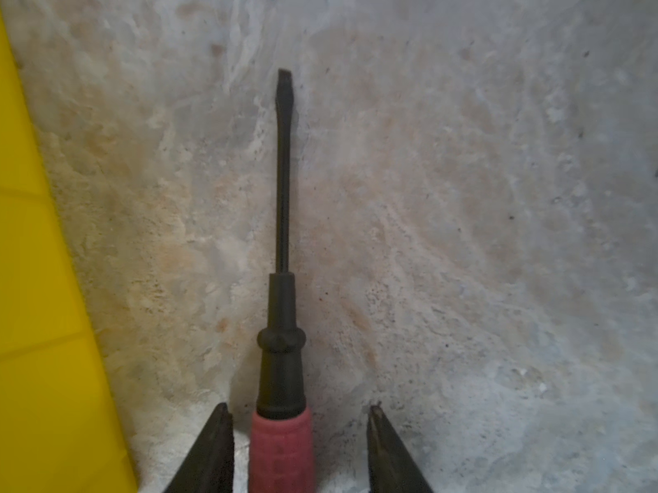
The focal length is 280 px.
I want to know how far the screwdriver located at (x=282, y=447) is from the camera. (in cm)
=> The camera is 8.1cm from the screwdriver located at (x=282, y=447).
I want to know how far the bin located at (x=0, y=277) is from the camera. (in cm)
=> The camera is 7.5cm from the bin located at (x=0, y=277).
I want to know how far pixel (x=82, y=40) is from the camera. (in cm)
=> The camera is 10.2cm from pixel (x=82, y=40).
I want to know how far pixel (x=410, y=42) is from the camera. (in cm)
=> The camera is 9.9cm from pixel (x=410, y=42).
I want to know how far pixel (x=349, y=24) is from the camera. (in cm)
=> The camera is 10.0cm from pixel (x=349, y=24).
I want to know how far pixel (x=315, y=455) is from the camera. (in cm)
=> The camera is 9.9cm from pixel (x=315, y=455).
